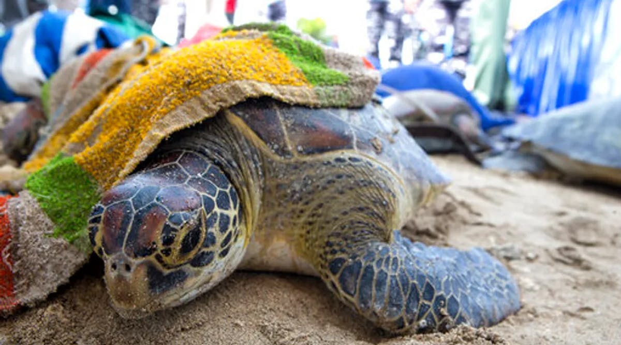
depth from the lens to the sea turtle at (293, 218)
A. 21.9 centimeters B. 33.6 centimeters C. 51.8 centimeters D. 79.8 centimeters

C

